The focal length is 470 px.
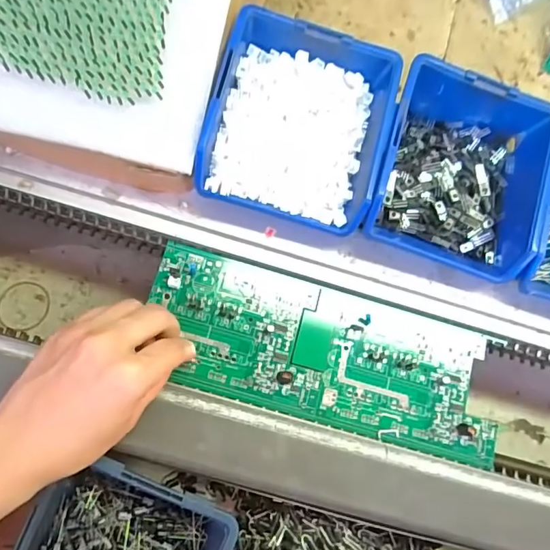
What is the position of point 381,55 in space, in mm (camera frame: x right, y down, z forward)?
(74, -152, 331)

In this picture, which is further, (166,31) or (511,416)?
(511,416)

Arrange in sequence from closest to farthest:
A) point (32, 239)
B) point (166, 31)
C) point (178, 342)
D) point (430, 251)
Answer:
1. point (178, 342)
2. point (166, 31)
3. point (430, 251)
4. point (32, 239)

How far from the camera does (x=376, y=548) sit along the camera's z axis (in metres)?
0.33

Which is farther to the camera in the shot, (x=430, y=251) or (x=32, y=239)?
(x=32, y=239)

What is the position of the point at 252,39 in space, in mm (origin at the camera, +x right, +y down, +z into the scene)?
(-16, -168, 340)

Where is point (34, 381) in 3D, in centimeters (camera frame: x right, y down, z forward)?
(-12.9, 5.7, 24.9)

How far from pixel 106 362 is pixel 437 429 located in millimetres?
233

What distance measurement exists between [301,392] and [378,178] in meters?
0.15

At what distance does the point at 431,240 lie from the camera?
350 mm

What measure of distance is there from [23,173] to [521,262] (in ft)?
1.16

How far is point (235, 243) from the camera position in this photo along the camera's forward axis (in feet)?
1.12

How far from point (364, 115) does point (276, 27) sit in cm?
8.6

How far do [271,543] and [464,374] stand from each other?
18.2 centimetres

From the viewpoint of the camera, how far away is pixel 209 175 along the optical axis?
0.32 meters

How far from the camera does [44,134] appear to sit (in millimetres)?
296

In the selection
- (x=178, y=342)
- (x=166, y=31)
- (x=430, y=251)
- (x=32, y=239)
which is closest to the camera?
(x=178, y=342)

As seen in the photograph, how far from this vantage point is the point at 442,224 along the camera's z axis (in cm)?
35.3

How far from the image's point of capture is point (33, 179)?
0.33 meters

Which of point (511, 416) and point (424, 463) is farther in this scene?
point (511, 416)

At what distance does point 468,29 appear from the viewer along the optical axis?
0.42 m

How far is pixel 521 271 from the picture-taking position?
0.33 meters

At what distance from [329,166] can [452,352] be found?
165 mm
